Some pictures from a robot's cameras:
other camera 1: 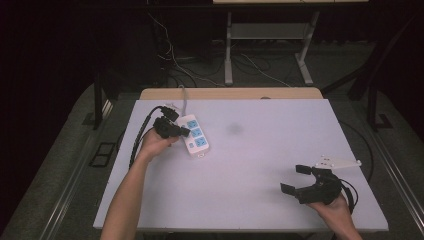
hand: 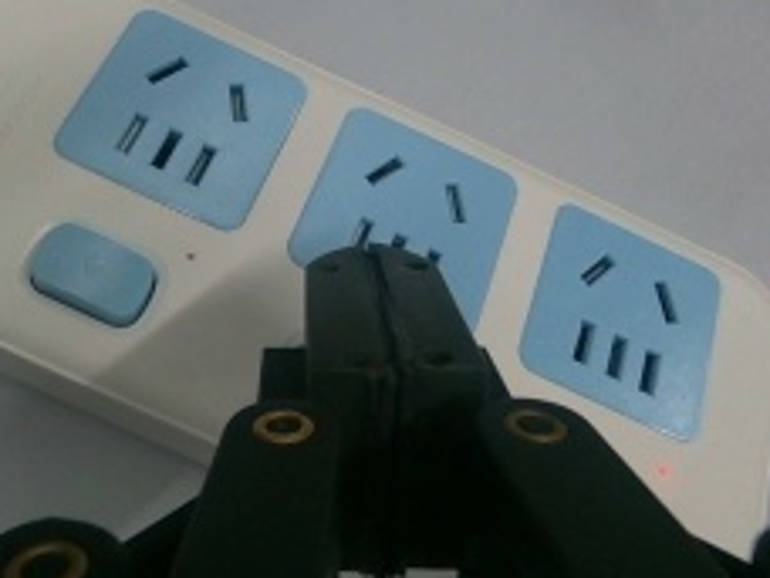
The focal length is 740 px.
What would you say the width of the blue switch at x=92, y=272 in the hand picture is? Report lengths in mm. 12 millimeters
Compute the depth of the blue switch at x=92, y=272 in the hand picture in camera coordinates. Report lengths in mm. 113 millimeters
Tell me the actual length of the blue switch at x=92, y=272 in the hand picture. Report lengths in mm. 19 millimeters
